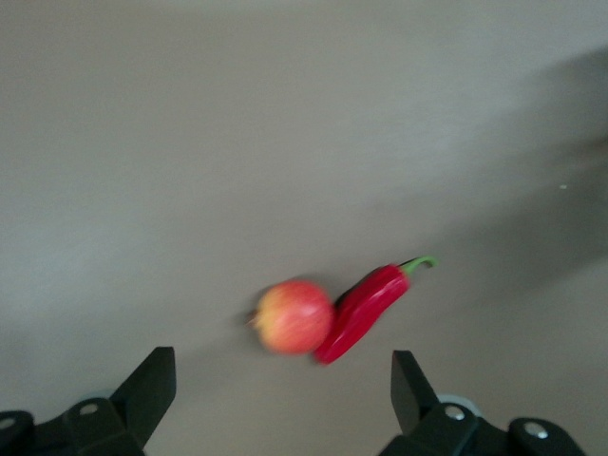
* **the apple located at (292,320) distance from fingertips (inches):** 8
